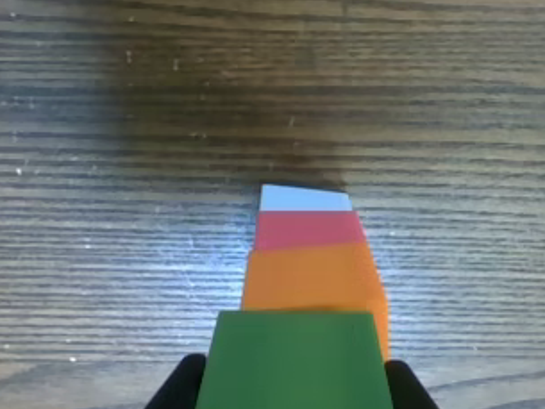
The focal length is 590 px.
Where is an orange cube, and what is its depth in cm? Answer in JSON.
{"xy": [315, 274], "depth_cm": 11.5}
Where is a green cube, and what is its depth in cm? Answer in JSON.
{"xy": [295, 392], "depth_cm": 8.3}
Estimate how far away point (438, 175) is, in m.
0.175
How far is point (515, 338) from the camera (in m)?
0.194
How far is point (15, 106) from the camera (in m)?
0.167
